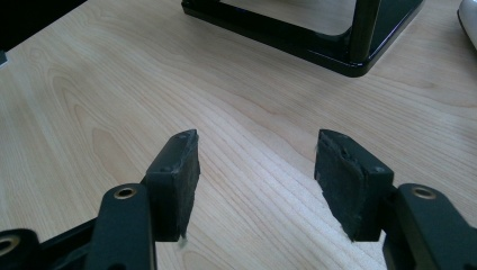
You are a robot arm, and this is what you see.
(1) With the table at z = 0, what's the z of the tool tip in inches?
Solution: around 3.1 in
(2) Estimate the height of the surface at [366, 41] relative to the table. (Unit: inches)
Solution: around 1.3 in
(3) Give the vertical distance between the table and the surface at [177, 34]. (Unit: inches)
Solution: around 0.0 in
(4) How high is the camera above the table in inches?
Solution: around 6.9 in
